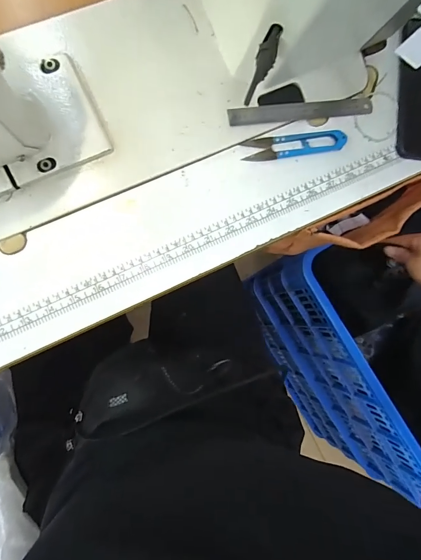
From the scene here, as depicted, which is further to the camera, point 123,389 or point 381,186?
point 123,389

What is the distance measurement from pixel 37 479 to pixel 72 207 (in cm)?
36.8

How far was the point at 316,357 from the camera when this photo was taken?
76.4 centimetres

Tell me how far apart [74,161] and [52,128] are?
36mm

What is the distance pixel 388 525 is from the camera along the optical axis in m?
0.248

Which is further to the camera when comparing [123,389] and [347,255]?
[347,255]

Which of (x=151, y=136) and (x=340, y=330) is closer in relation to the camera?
(x=151, y=136)

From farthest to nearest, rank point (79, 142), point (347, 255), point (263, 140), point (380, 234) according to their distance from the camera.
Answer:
point (347, 255)
point (380, 234)
point (263, 140)
point (79, 142)

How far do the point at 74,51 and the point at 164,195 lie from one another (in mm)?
162

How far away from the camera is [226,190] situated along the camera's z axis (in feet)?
1.236

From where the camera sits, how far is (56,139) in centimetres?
33.3

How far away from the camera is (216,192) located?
0.375m

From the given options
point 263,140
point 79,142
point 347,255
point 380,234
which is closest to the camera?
point 79,142

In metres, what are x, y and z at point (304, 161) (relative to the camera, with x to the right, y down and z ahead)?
(0.103, -0.131, 0.390)

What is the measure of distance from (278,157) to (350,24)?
165 millimetres

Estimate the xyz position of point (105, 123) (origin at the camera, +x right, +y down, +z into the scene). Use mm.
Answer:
(-106, -159, 351)

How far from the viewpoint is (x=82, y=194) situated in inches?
13.82

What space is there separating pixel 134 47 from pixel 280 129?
17.4 cm

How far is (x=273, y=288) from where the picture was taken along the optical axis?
767 millimetres

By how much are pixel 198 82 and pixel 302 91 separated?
0.117 m

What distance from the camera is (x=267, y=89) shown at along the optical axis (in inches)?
15.06

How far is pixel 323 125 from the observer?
39.9cm

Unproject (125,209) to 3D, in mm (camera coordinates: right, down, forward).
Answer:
(-89, -74, 358)
